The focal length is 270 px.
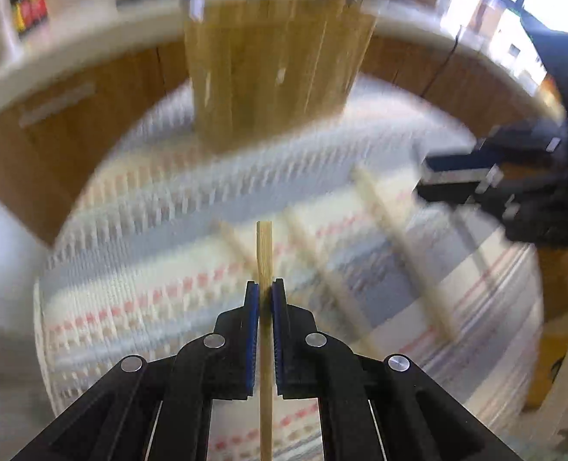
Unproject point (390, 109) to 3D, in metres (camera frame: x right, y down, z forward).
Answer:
(0.167, -0.185, 0.356)

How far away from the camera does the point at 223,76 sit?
179 millimetres

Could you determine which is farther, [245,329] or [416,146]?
[416,146]

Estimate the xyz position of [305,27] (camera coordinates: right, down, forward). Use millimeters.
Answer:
(20, -162, 167)

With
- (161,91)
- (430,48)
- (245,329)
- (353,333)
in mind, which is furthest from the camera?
(430,48)

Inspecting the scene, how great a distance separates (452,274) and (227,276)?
22.9 centimetres

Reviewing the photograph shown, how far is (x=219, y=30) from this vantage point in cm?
14.1

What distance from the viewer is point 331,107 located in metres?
0.292

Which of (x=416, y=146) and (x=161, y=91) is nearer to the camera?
(x=416, y=146)

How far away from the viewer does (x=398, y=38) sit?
464 millimetres

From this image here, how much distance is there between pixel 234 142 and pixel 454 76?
921 millimetres

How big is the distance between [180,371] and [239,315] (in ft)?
0.115

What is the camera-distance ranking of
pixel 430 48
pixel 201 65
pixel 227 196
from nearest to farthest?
pixel 201 65
pixel 227 196
pixel 430 48

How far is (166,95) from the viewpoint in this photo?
36.6cm

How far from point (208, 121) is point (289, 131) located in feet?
0.303

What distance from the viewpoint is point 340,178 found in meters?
0.273

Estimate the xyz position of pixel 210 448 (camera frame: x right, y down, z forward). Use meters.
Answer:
(-0.052, 0.164, 0.143)

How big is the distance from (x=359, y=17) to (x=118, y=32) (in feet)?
0.978

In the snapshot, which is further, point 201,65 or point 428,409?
point 201,65

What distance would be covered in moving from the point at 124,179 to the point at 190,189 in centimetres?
7.6

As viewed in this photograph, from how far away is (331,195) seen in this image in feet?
0.855

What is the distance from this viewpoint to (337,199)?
0.259m

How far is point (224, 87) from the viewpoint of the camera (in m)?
0.190
